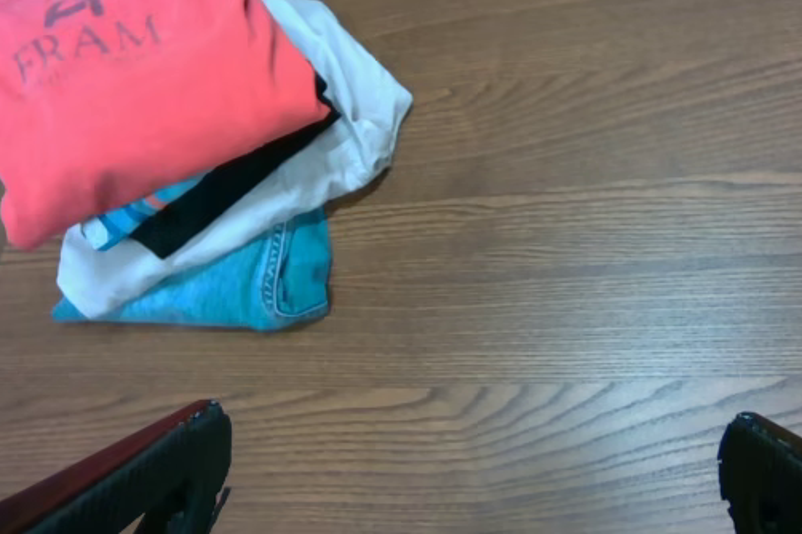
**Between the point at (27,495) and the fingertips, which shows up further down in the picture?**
In the picture, the point at (27,495) appears further down.

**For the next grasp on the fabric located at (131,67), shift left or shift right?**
I'm going with left.

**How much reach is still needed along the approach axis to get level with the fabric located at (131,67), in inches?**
10.9 inches forward.

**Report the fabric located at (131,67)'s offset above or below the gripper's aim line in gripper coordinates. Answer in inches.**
Go 1.2 inches up.

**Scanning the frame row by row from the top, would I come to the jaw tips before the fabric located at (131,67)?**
No.

